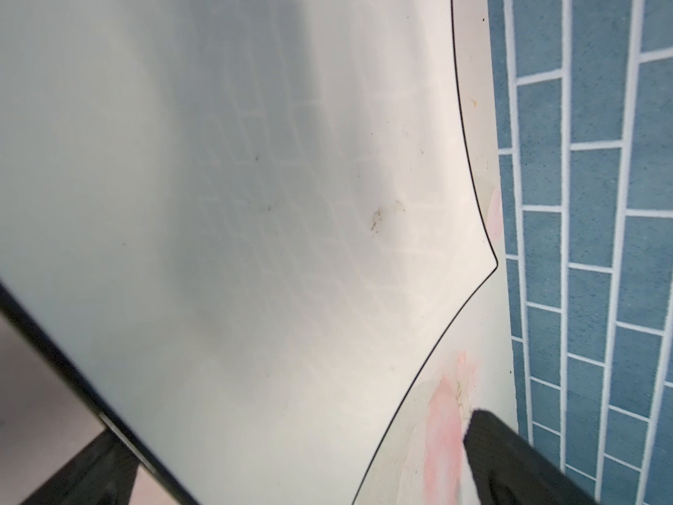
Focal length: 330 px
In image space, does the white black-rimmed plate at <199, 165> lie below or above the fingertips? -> above
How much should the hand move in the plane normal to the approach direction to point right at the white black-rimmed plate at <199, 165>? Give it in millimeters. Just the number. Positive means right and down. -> (-35, -54)
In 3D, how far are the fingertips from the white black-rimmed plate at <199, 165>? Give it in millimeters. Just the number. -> 86
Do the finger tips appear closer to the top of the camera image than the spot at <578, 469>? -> yes
